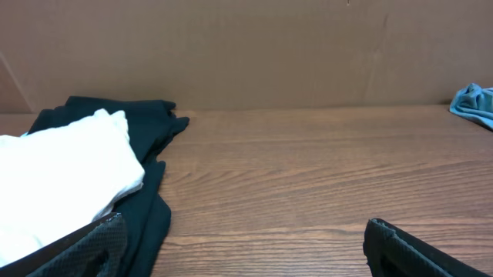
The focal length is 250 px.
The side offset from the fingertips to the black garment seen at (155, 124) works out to eighteen centimetres left.
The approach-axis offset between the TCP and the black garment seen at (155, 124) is thirty-seven centimetres.
